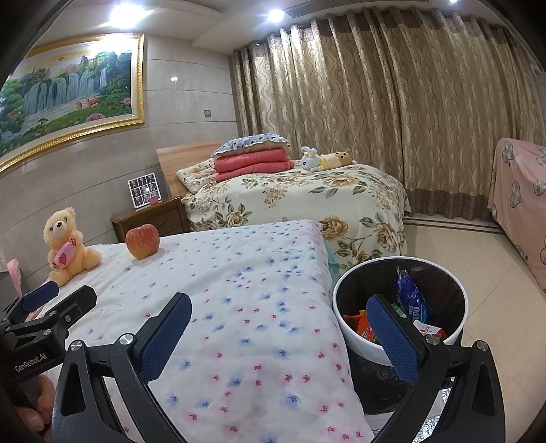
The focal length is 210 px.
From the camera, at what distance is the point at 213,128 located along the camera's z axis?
2092 mm

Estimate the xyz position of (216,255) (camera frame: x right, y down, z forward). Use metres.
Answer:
(-0.121, 0.042, 0.403)

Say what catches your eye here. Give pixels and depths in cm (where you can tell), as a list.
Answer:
- bear (67, 245)
- blue packet (411, 300): 28.0 cm
- bin (339, 313): 23.4 cm

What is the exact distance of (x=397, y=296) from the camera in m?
0.31

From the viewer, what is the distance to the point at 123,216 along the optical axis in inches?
47.09

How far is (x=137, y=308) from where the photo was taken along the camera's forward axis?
0.26 metres

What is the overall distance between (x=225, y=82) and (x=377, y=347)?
2.88 m

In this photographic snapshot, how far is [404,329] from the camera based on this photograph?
0.07 meters

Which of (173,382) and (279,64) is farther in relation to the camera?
(279,64)

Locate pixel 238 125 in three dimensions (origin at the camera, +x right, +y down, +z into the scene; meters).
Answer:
(-0.502, -1.381, 2.386)

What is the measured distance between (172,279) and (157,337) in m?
0.30

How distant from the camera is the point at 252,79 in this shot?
2026mm

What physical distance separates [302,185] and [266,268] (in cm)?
81.9

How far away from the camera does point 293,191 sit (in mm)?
1054

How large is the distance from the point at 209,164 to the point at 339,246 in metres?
1.46

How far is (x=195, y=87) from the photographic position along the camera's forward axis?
1.76 meters

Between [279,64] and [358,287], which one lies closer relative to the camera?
[358,287]

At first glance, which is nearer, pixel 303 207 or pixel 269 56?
pixel 303 207
